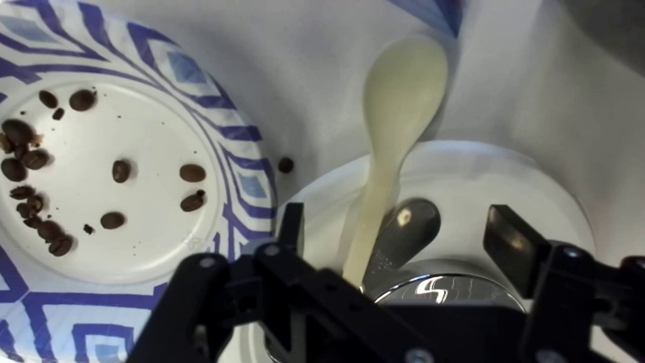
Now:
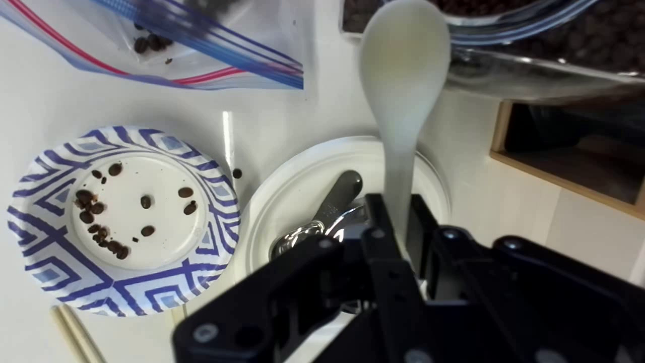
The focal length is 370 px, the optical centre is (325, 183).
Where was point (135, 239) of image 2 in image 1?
[88, 228]
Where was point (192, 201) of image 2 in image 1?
[200, 192]
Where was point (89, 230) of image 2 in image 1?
[14, 193]
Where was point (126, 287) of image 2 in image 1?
[45, 308]
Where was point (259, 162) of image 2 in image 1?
[326, 155]
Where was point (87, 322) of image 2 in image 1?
out of view
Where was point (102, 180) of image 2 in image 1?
[55, 113]
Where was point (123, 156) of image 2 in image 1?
[102, 80]
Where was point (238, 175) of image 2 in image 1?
[286, 168]
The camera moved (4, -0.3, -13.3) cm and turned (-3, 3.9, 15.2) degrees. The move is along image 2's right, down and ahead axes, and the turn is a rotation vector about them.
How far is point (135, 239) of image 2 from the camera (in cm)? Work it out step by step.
Same point in image 1: (88, 228)
Lens distortion: small
Corrected for the turn = (88, 228) rotated by (3, -3.9, -15.2) degrees = (72, 276)
Shift in x = 72 − 135 = -63 px
Pixels from centre = 72 − 325 = -253 px
Depth = (focal length × move right − pixels from centre × move ahead) / shift = (370 × 4 − (-253) × (-13.3)) / (-63) = (1480 − 3364.9) / (-63) = -1884.9 / (-63) = 29.9 cm
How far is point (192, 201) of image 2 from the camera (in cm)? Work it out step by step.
Same point in image 1: (200, 192)
Lens distortion: small
Corrected for the turn = (200, 192) rotated by (3, -3.9, -15.2) degrees = (176, 209)
Shift in x = 176 − 192 = -16 px
Pixels from centre = 176 − 325 = -149 px
Depth = (focal length × move right − pixels from centre × move ahead) / shift = (370 × 4 − (-149) × (-13.3)) / (-16) = (1480 − 1981.7) / (-16) = -501.7 / (-16) = 31.4 cm
